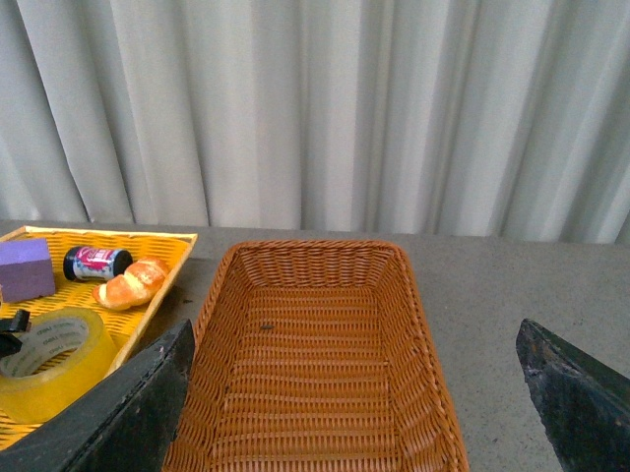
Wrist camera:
Depth estimate for the point at column 315, row 73, please.
Answer:
612 millimetres
When you look at this photo, can you tell me which of the two, the point at column 218, row 429 or the point at column 579, row 146, is positioned farther away from the camera that took it?
Answer:
the point at column 579, row 146
Report the depth value at the point at column 347, row 374.
Answer:
418 millimetres
